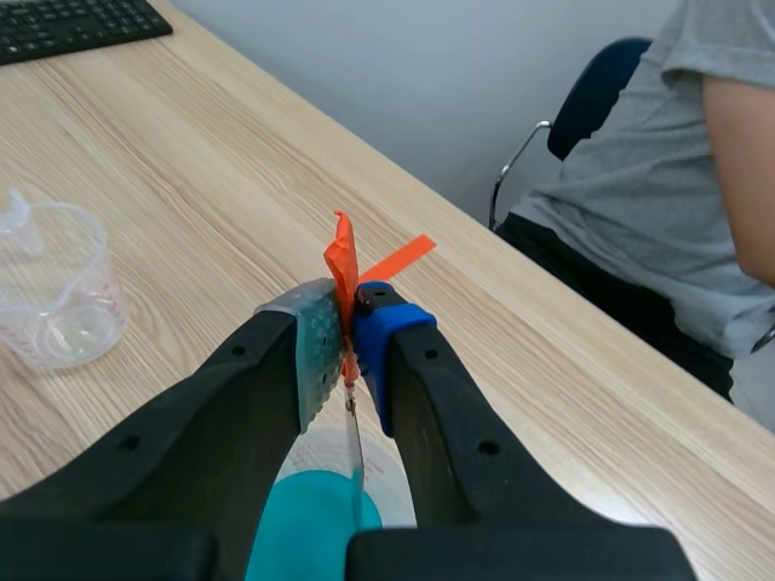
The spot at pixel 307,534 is 3 cm above the table.
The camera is 33 cm above the table.
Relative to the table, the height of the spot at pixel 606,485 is 0 cm.
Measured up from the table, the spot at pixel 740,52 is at 17 cm.
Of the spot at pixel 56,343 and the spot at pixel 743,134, the spot at pixel 56,343 is lower.
